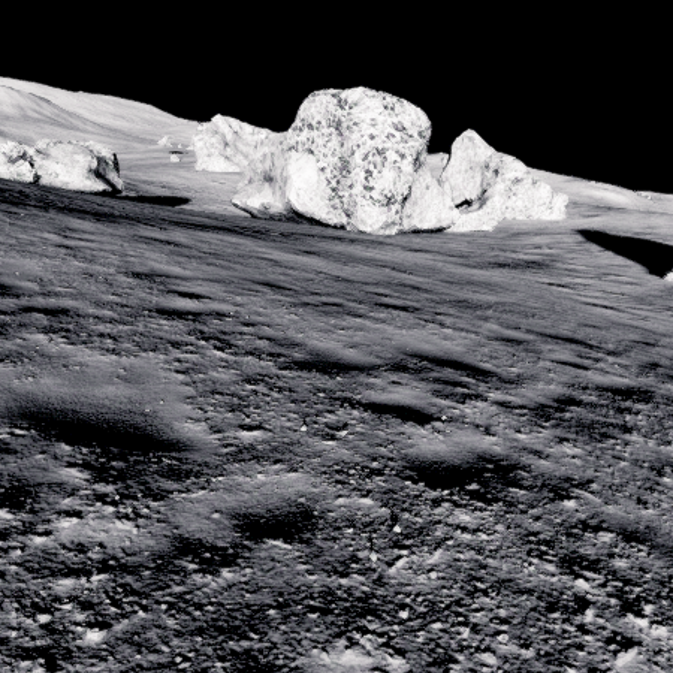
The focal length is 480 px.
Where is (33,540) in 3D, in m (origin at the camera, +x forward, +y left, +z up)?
(2.20, 1.36, -0.93)

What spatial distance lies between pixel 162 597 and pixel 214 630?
0.93 ft

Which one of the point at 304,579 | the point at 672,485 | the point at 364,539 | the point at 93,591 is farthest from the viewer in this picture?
the point at 672,485

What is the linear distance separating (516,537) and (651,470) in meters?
2.09

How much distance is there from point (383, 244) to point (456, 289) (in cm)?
985

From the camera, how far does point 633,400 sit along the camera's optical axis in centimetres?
588

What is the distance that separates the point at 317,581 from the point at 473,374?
4.04m

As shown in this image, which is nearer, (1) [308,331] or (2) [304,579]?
(2) [304,579]

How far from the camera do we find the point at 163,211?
2050cm

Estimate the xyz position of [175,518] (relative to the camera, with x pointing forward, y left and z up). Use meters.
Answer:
(2.46, 0.82, -0.94)

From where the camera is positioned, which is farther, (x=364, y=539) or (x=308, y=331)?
(x=308, y=331)

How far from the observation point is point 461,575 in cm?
234

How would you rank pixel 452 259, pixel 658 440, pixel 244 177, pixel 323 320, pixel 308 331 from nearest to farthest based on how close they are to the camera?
pixel 658 440
pixel 308 331
pixel 323 320
pixel 452 259
pixel 244 177

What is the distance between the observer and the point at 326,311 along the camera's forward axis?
7575 mm

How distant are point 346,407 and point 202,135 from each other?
75.4 metres

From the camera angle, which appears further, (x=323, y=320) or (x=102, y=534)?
(x=323, y=320)

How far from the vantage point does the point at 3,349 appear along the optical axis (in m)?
4.21

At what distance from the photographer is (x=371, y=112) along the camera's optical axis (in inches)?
1014

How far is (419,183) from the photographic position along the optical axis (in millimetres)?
28949

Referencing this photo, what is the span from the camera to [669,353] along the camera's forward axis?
9.38 metres

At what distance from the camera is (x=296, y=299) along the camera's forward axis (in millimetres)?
8019

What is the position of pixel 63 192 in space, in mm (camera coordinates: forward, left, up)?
(22527, 11849, 6218)

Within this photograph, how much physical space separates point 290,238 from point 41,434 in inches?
601
